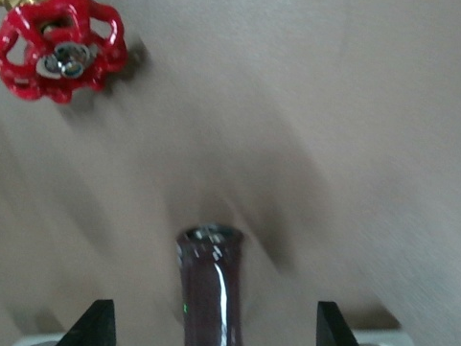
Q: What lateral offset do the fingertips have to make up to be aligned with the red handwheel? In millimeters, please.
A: Left by 54 millimetres
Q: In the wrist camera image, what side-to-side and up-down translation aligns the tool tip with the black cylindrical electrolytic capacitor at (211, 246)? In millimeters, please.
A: Left by 1 millimetre / up by 35 millimetres
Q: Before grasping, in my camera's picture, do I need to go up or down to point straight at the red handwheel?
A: Up
